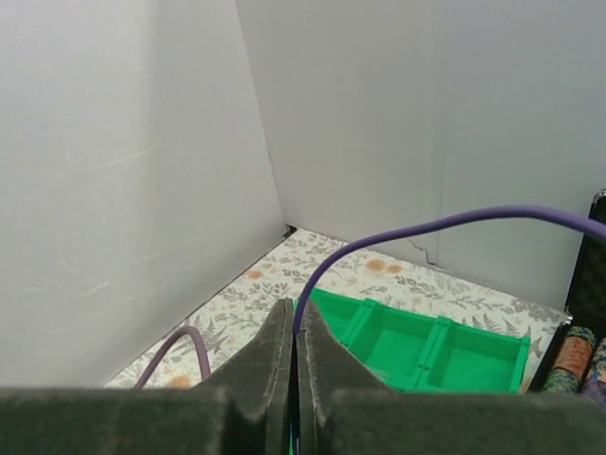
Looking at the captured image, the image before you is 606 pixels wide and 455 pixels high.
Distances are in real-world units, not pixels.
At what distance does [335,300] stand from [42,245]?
19.31 inches

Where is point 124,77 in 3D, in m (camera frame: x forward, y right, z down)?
(0.769, -0.289, -0.244)

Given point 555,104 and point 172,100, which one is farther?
point 172,100

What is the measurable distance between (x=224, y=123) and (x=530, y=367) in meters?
0.703

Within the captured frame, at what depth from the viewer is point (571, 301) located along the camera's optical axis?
28.52 inches

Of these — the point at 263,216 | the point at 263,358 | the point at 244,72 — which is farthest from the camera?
the point at 263,216

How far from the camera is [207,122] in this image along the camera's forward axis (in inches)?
36.23

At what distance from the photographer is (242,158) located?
3.329ft

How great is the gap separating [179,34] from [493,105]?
0.537 metres

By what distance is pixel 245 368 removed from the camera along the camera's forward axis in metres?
0.088

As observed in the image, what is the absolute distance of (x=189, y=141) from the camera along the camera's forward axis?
898 millimetres

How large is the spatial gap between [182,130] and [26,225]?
31.6 centimetres

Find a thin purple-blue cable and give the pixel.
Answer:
(444,221)

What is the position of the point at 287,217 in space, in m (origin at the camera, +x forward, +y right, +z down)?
(1.160, -0.038, -0.023)

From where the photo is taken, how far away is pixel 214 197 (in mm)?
980

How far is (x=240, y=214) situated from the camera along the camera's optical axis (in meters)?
1.052

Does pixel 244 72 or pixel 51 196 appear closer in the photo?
pixel 51 196

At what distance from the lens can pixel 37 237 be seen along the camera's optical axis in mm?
716
